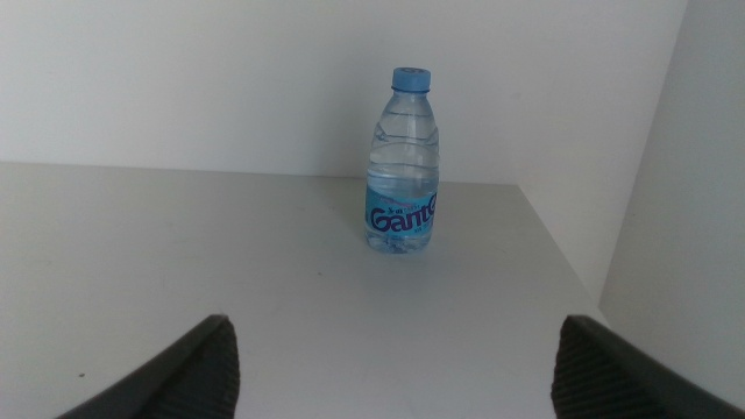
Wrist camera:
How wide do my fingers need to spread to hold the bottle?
6.2 centimeters
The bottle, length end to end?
16.9 centimeters
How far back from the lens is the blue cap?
46.0 centimeters
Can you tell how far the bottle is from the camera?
47.1 centimeters
